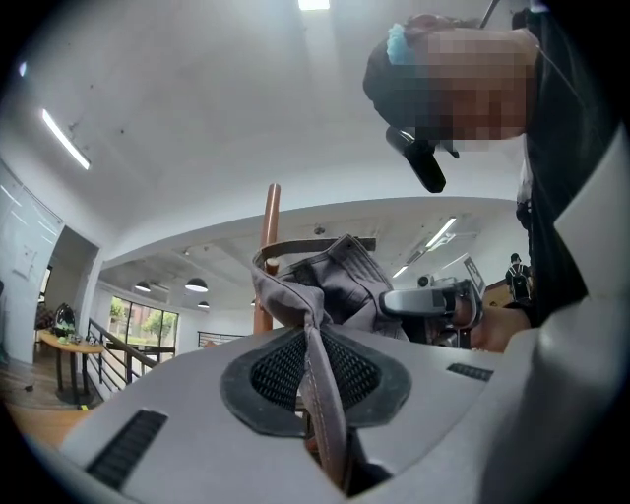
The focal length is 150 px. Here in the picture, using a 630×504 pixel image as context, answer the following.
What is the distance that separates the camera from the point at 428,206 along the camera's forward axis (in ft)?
3.693

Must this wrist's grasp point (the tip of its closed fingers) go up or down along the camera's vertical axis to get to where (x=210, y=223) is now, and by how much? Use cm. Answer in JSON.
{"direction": "up", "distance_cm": 30.3}

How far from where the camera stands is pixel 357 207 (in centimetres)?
111.9

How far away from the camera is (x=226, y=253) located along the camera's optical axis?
13.627ft

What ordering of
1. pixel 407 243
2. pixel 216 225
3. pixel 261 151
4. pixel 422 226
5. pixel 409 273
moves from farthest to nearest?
pixel 409 273, pixel 407 243, pixel 422 226, pixel 261 151, pixel 216 225

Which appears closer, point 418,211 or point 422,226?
point 418,211

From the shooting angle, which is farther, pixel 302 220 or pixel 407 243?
pixel 407 243

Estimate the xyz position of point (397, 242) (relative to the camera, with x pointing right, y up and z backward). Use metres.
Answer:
(2.579, 0.309, -4.197)

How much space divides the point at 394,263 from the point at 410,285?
4.601ft

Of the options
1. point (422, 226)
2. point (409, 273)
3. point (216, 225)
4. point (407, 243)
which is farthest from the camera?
point (409, 273)

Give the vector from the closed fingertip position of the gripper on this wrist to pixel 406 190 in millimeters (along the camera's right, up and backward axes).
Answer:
(738, 553, -919)

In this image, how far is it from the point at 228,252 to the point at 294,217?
151.64 inches

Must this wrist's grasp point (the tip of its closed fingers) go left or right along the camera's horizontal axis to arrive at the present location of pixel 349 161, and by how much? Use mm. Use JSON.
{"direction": "right", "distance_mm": 327}

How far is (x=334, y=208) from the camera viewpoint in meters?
1.111

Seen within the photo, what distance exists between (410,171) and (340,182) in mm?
676

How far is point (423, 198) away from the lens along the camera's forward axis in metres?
1.018

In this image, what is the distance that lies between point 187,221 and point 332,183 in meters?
1.424

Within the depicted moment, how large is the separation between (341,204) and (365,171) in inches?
16.21

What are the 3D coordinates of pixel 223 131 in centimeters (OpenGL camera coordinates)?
(-123.5, 169.0, -154.2)

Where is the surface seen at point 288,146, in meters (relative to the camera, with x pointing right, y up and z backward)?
(-0.260, 1.160, -1.405)

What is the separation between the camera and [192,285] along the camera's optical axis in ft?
8.613

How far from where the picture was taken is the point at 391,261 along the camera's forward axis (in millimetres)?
5495

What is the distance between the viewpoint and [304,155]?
1.312 metres

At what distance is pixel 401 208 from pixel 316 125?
139.2 centimetres

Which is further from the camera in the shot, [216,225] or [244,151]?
[244,151]

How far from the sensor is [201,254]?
12.824 ft

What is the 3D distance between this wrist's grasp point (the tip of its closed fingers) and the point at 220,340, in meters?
8.113
